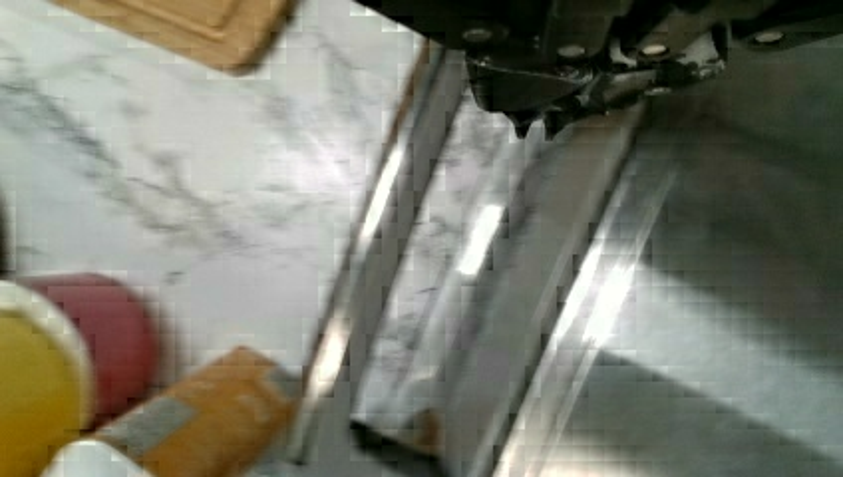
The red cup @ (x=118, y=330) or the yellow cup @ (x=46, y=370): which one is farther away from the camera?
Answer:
red cup
